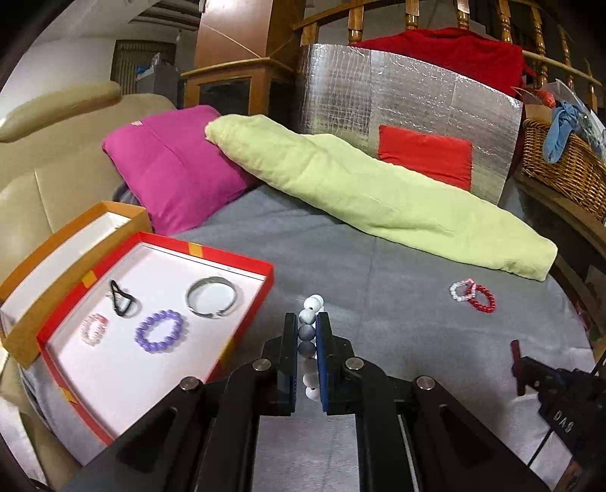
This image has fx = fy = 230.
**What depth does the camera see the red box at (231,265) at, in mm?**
302mm.

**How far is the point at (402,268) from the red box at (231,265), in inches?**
10.5in.

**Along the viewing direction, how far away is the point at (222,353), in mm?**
180mm.

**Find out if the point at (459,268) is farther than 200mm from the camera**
Yes.

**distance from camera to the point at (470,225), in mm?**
418mm.

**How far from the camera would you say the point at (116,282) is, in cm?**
26.8cm.

